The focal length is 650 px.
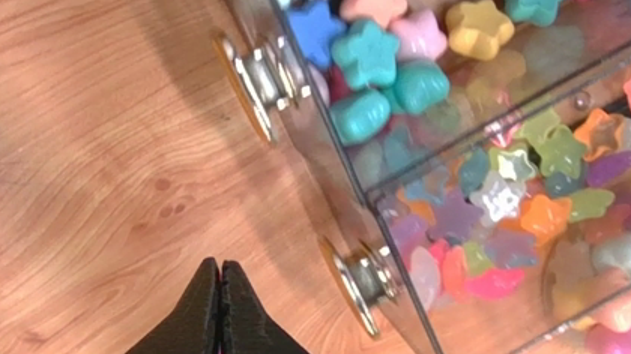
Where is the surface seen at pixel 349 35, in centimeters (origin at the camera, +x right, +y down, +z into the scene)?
(1.1, -4.8, 22.5)

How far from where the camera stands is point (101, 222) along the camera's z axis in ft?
0.767

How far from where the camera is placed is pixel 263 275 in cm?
26.0

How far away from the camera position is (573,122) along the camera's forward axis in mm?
256

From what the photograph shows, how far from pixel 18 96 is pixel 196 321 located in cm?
14.9

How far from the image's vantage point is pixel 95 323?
0.243m

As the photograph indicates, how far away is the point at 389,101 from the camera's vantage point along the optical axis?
0.234m

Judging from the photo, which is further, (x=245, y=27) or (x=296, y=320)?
(x=296, y=320)

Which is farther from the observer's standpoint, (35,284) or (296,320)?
(296,320)

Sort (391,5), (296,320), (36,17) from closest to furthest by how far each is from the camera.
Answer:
(36,17)
(391,5)
(296,320)

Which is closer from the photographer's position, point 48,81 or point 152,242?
point 48,81

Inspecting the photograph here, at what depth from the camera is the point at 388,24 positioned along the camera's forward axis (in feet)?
0.768

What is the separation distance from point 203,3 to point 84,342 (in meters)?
0.137

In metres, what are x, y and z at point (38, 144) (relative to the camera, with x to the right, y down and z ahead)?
(-0.098, -0.012, 0.219)

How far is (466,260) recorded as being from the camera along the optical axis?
0.247 meters

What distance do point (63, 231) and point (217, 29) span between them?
0.305 feet

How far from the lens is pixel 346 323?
0.910 feet

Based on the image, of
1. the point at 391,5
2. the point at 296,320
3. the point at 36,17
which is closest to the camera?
the point at 36,17

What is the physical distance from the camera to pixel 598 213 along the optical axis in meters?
0.259

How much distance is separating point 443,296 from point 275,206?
0.070 m

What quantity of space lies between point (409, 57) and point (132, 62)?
9.8cm

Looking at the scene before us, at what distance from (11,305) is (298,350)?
0.589 feet

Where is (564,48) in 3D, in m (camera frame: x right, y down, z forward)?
(0.083, -0.043, 0.234)
